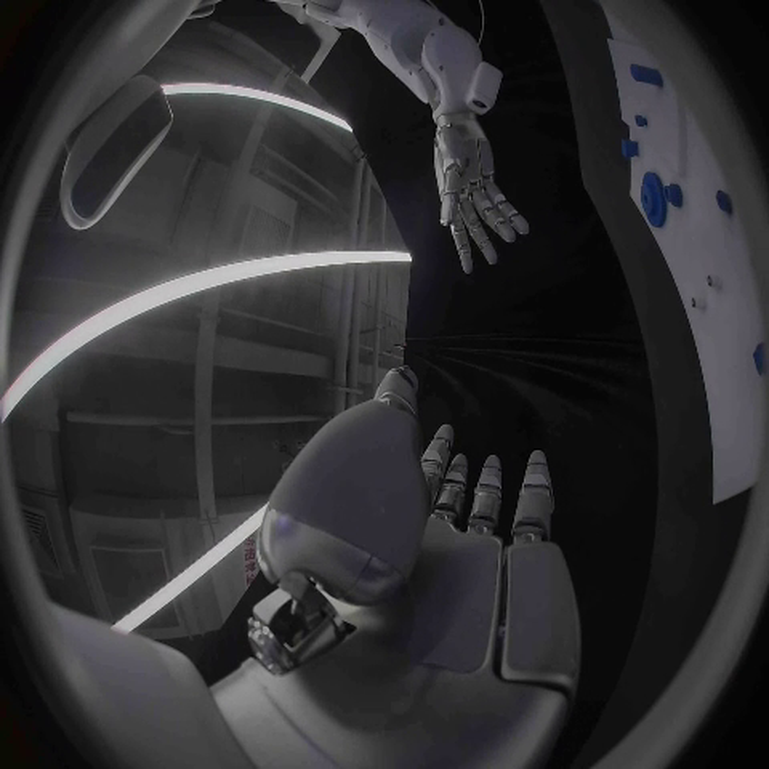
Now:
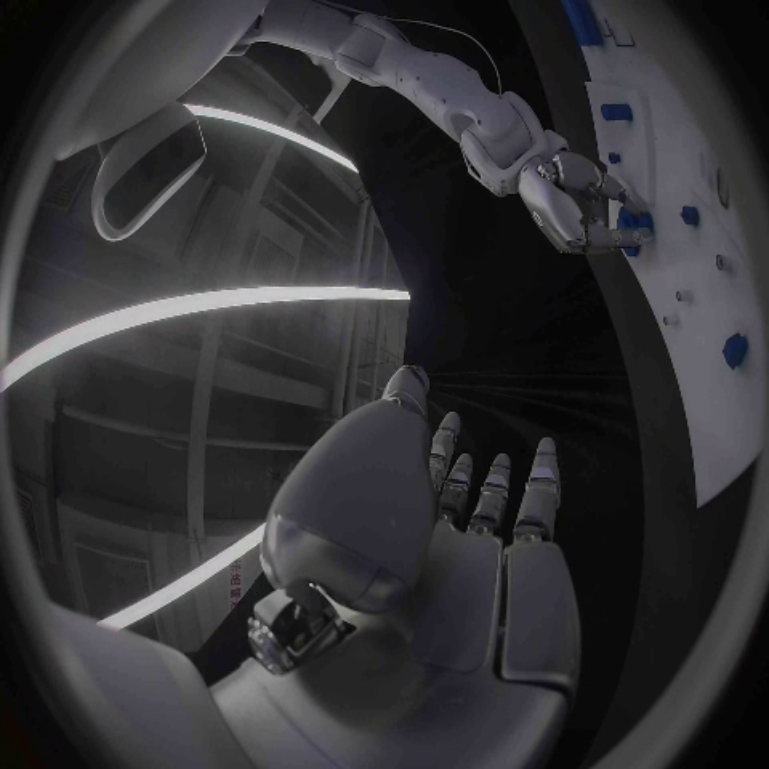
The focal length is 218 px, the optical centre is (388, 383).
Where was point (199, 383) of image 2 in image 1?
[200, 366]
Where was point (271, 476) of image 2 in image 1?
[278, 449]
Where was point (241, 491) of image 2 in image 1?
[249, 466]
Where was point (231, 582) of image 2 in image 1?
[246, 557]
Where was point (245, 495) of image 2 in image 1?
[254, 470]
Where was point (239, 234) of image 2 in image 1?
[230, 208]
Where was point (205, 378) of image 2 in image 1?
[206, 360]
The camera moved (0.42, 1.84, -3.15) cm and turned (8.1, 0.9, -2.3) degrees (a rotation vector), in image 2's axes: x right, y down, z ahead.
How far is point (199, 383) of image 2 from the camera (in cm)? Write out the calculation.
In image 1: (200, 366)
Lens distortion: too large to triangulate
Depth by eye: about 135.1 cm
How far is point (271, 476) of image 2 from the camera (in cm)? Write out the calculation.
In image 1: (278, 449)
Lens distortion: too large to triangulate
Depth by eye: about 216.1 cm
